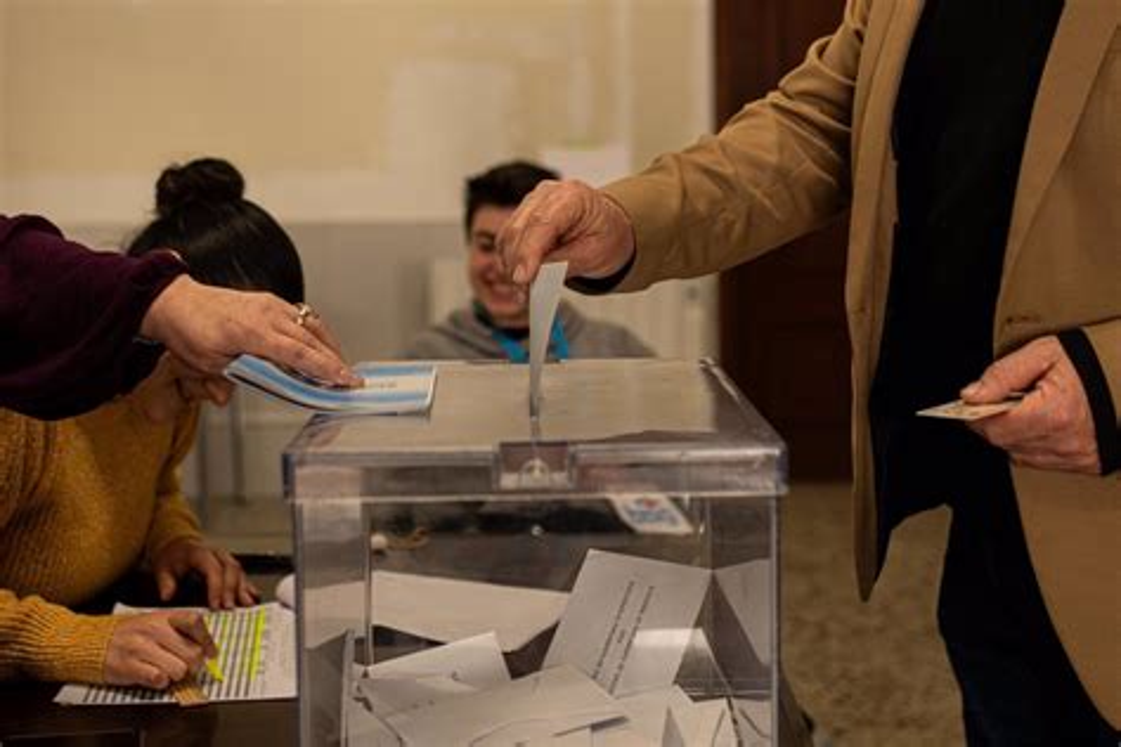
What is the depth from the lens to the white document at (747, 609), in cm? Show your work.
Opposite edges: (742, 562), (767, 665)
Physical size parallel to the image plane ≈ 6.9 cm
Apparent size = √((767 − 742)² + (665 − 562)²) = 106 px
Focal length ≈ 1450 px
Distance = focal length × physical size / apparent size = 1450 × 6.9 / 106 = 94.4 cm
